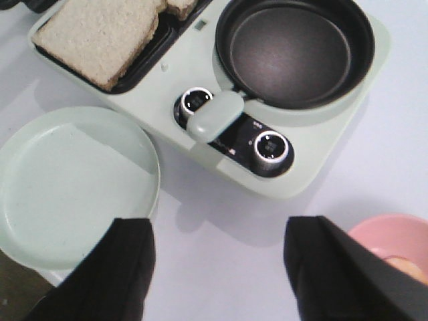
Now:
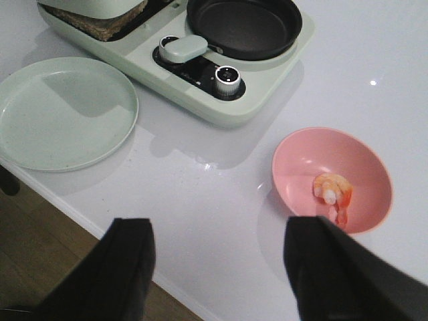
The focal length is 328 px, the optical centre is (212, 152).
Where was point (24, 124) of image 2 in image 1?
[32, 199]
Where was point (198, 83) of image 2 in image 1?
[233, 151]
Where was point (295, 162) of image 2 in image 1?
hidden
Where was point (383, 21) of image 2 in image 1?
out of view
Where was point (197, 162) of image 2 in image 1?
[234, 240]
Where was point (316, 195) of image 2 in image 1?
hidden
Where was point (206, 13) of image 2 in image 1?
[241, 33]
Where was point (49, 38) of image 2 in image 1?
[51, 70]
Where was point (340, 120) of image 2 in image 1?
[417, 169]
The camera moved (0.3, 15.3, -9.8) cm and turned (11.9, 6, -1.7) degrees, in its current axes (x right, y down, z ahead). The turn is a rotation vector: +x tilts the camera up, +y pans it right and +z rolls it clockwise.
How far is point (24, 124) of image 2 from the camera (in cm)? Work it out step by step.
In image 1: (32, 199)
Lens distortion: small
Without the rotation = (32, 199) rotated by (-11.9, -6, 1.7) degrees = (-30, 271)
Disparity in y = 271 - 124 = 147 px
Pixels from centre = 271 - 152 = 119 px
Depth = (focal length · move down - pixels from centre · move ahead) / disparity = (328 · 15.3 - 119 · (-9.8)) / 147 = (5018.4 - (-1166.2)) / 147 = 6184.6 / 147 = 42.1 cm
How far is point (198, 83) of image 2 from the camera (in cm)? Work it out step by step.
In image 1: (233, 151)
Lens distortion: small
Without the rotation = (233, 151) rotated by (-11.9, -6, 1.7) degrees = (198, 220)
Disparity in y = 220 - 83 = 137 px
Pixels from centre = 220 - 152 = 68 px
Depth = (focal length · move down - pixels from centre · move ahead) / disparity = (328 · 15.3 - 68 · (-9.8)) / 137 = (5018.4 - (-666.4)) / 137 = 5684.8 / 137 = 41.5 cm
